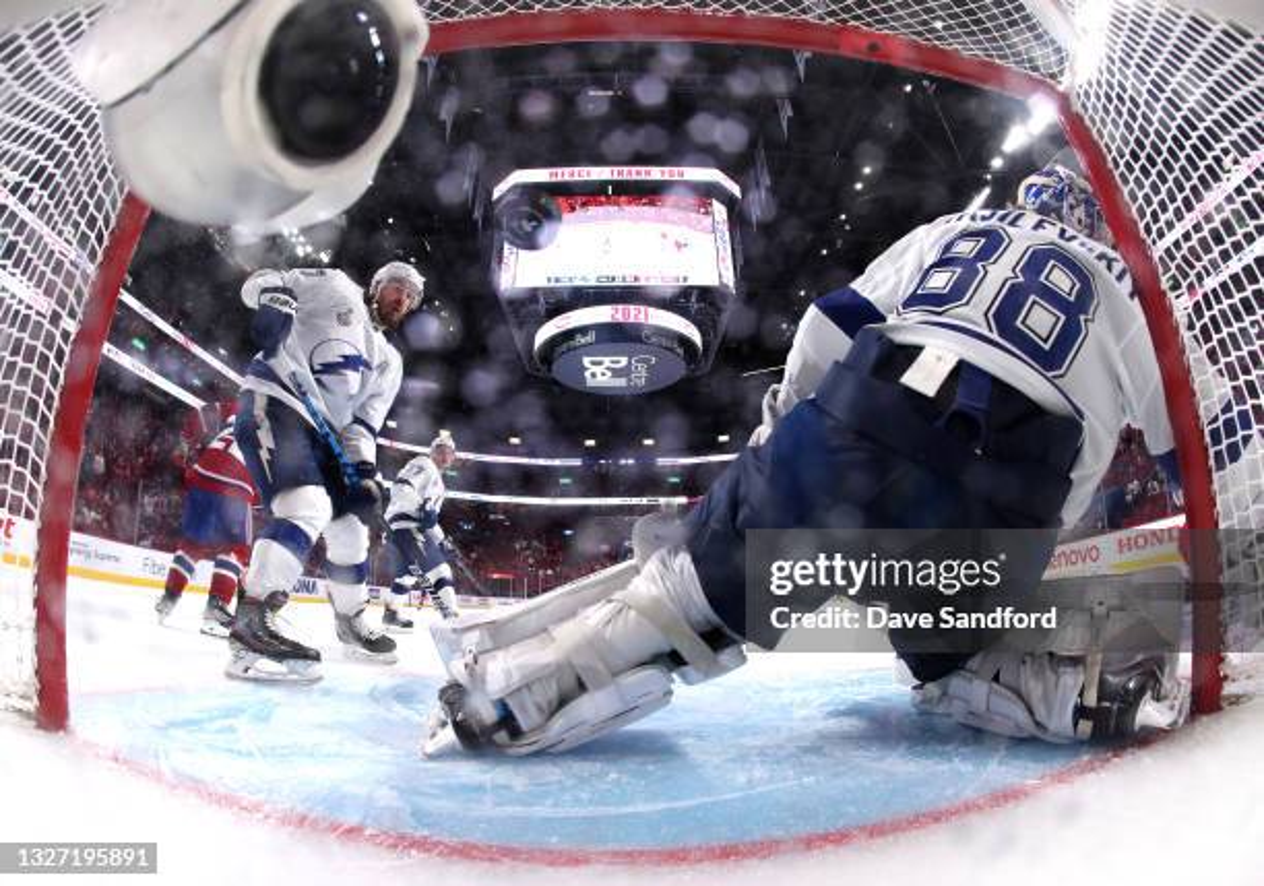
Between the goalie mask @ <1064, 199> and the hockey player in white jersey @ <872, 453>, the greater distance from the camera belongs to the goalie mask.
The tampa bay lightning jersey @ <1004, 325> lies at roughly 1.9 m from the camera.
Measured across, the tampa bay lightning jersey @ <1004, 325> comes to 0.7 m.
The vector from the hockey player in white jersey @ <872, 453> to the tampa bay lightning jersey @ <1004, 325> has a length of 0.4 m.
